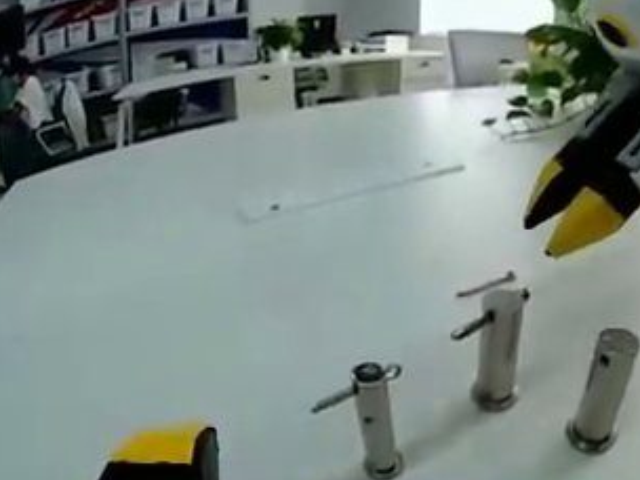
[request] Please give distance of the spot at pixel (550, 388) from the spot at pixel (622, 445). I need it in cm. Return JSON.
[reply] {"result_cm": 5}
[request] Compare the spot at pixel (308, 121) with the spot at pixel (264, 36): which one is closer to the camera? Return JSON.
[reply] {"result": "spot at pixel (308, 121)"}
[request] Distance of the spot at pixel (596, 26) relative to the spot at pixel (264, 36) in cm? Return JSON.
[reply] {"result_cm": 341}
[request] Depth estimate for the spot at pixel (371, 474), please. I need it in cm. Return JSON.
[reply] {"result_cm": 19}
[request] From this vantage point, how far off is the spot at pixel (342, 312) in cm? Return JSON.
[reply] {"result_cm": 31}
